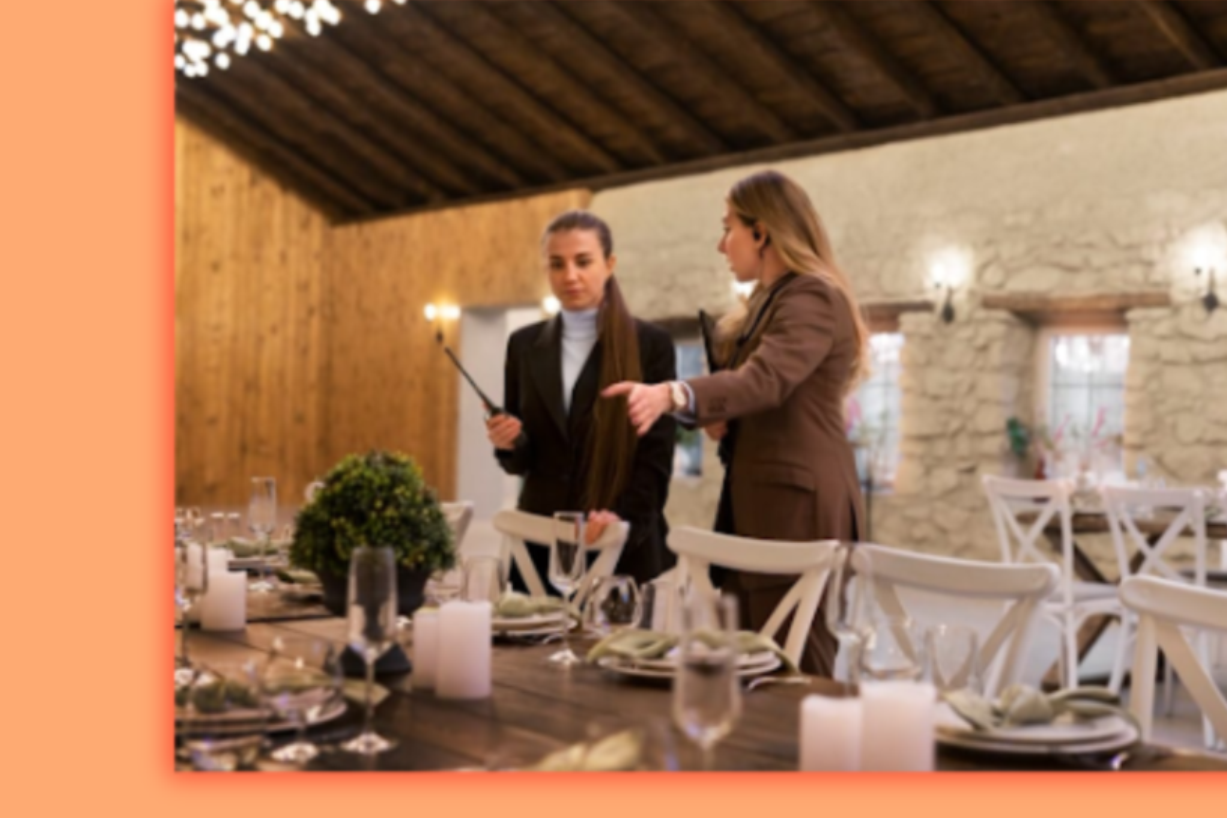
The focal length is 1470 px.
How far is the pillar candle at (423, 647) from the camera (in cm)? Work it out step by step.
Opposite edges: (425, 606), (421, 688)
Actual size ≈ 10.6 cm
Apparent size = √((425 - 421)² + (688 - 606)²) = 82 px
Distance = focal length × actual size / apparent size = 1470 × 10.6 / 82 = 190.0 cm
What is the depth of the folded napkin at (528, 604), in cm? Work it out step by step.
Opposite edges: (494, 605), (563, 605)
Actual size ≈ 11.4 cm
Apparent size = 563 - 494 = 69 px
Distance = focal length × actual size / apparent size = 1470 × 11.4 / 69 = 242.9 cm
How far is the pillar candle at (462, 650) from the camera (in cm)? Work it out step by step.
Opposite edges: (463, 600), (462, 700)
Actual size ≈ 12.5 cm
Apparent size = √((463 - 462)² + (700 - 600)²) = 100 px
Distance = focal length × actual size / apparent size = 1470 × 12.5 / 100 = 183.8 cm
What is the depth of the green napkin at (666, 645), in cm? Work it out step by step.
Opposite edges: (595, 642), (782, 652)
Actual size ≈ 26.1 cm
Apparent size = √((782 - 595)² + (652 - 642)²) = 187 px
Distance = focal length × actual size / apparent size = 1470 × 26.1 / 187 = 205.2 cm
